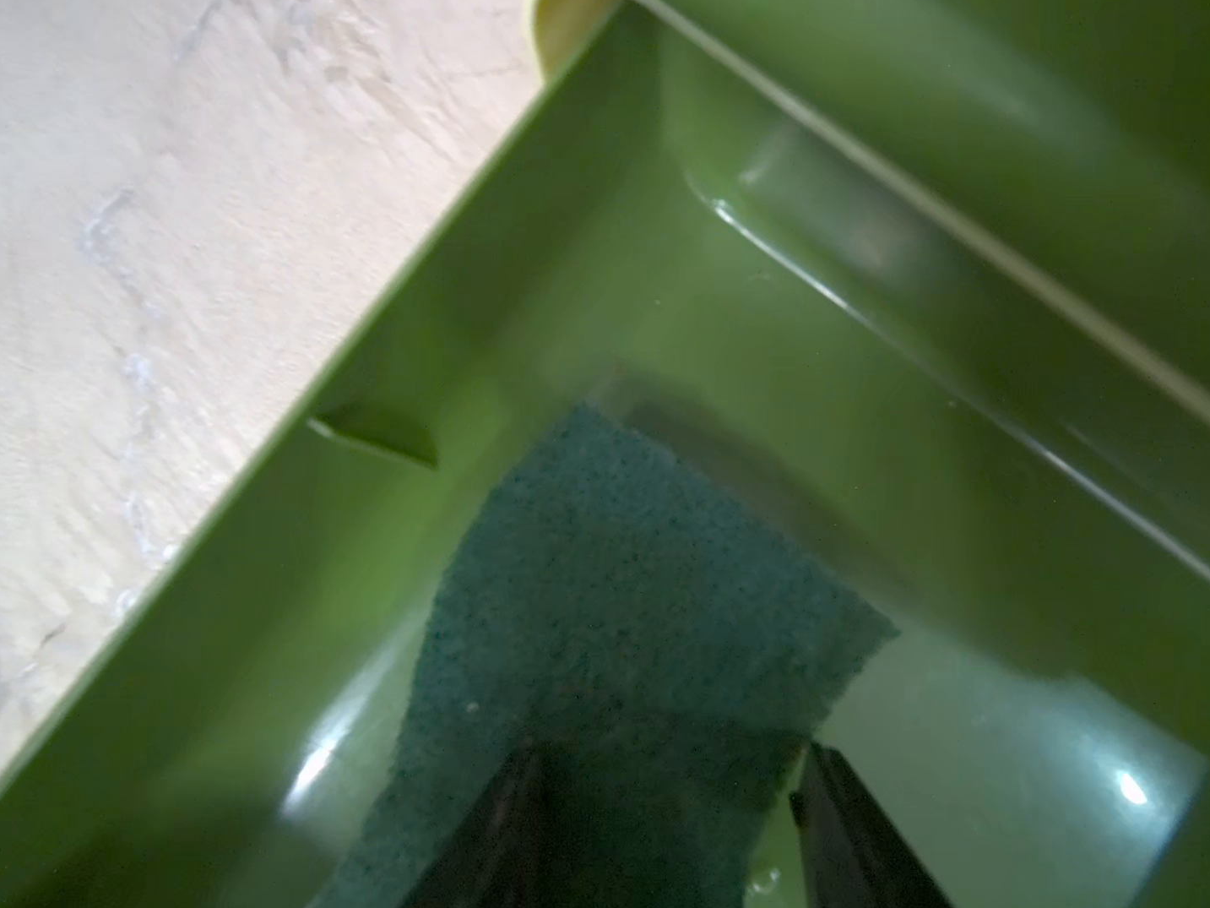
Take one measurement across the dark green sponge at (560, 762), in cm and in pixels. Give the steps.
True span ~ 6.5 cm
Opposite edges: (412, 691), (749, 853)
Span in the image = sqrt((749 - 412)**2 + (853 - 691)**2) = 374 px
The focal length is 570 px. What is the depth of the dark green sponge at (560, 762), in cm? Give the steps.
Distance = focal length * true span / span in the image = 570 * 6.5 / 374 = 9.9 cm
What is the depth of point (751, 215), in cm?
12.5
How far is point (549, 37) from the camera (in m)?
0.081
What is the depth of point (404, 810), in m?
0.098
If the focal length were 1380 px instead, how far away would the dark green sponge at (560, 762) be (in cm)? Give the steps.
Distance = focal length * true span / span in the image = 1380 * 6.5 / 374 = 24.0 cm
